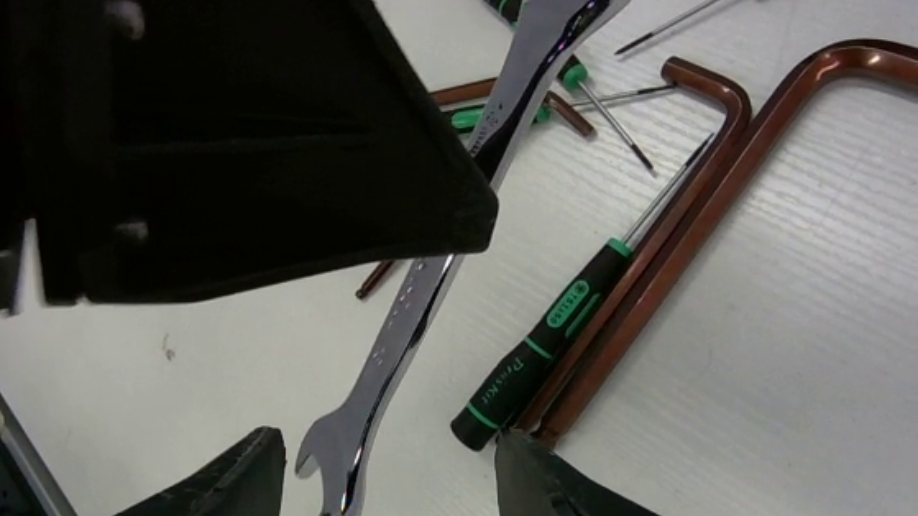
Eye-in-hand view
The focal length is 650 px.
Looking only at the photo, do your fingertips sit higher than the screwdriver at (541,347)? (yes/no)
no
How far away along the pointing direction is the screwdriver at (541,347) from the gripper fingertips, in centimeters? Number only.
8.3
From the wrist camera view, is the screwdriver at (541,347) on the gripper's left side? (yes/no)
no
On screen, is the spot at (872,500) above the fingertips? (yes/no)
no
